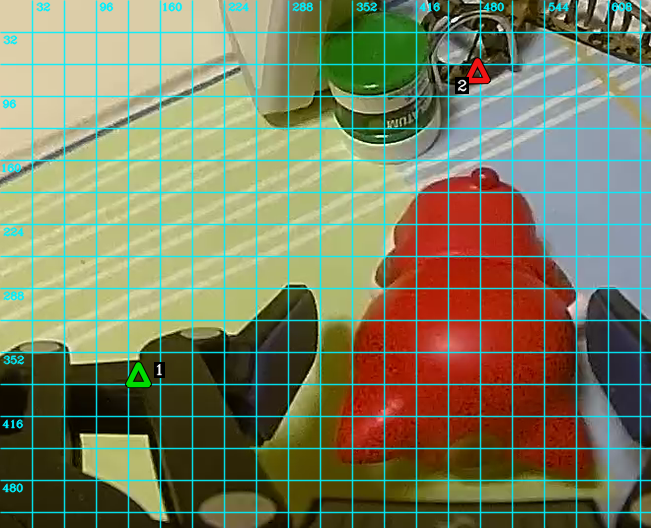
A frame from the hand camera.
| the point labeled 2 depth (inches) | 8.6 |
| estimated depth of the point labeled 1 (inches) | 4.0 |
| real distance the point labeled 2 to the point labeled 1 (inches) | 6.2 |
